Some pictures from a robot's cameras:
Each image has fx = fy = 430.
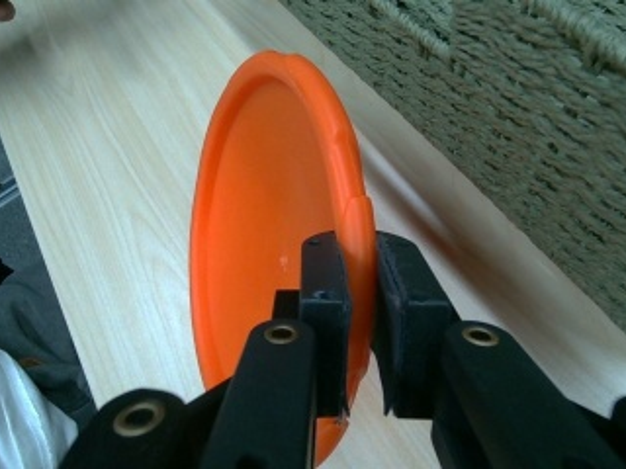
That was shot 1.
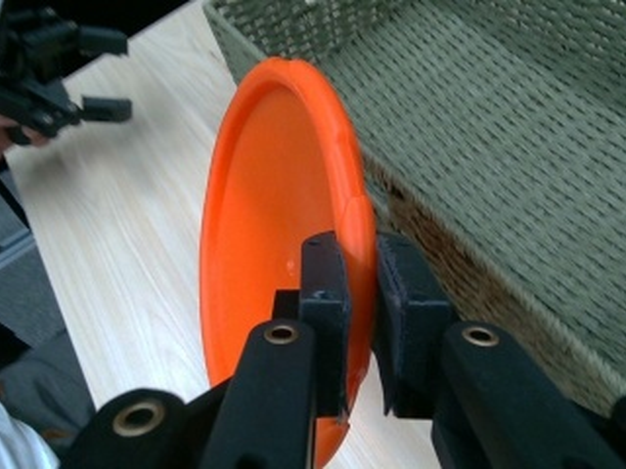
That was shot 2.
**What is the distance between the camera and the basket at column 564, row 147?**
Approximately 14 inches

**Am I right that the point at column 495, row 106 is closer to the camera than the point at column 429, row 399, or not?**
No

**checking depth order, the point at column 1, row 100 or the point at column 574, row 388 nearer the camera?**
The point at column 574, row 388

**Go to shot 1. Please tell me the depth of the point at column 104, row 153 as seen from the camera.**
Approximately 13 inches

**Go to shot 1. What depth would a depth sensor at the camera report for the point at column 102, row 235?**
Approximately 11 inches

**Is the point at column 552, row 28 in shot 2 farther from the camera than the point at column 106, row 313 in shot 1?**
Yes

